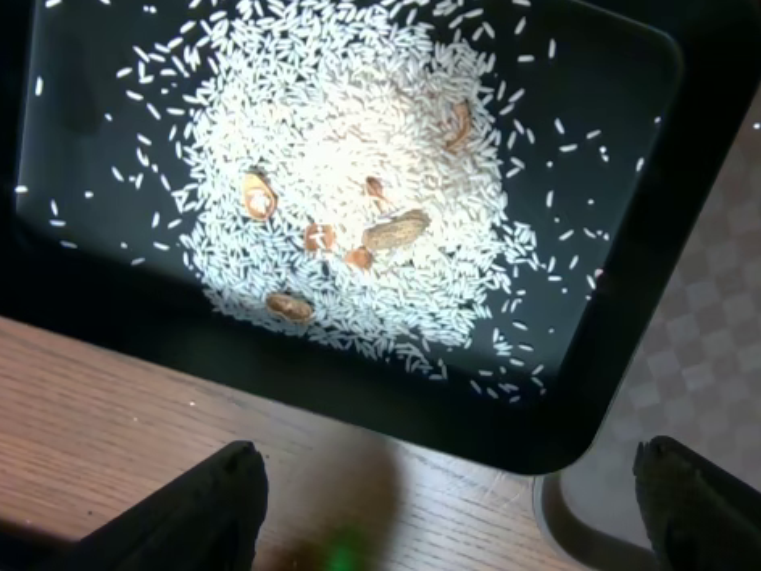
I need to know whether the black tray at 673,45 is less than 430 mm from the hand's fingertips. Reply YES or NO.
YES

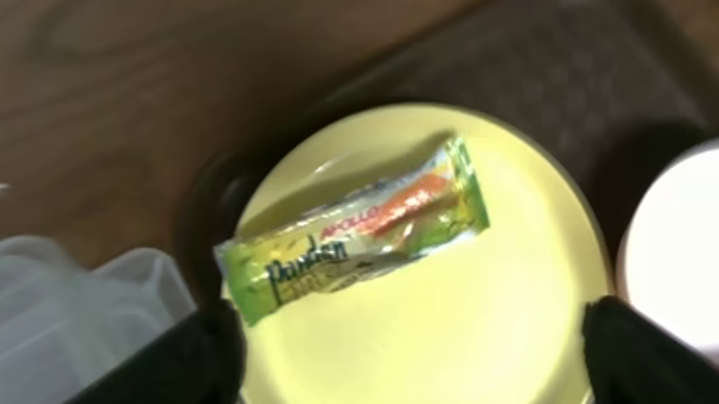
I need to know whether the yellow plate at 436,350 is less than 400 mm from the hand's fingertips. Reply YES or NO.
YES

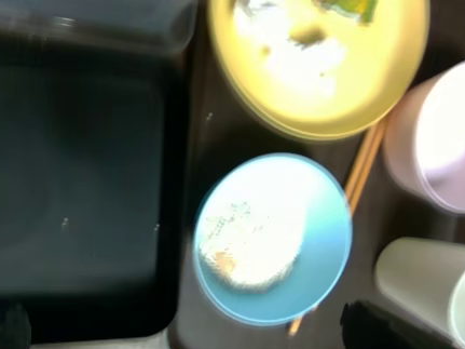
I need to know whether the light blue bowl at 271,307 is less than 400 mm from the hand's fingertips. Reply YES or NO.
YES

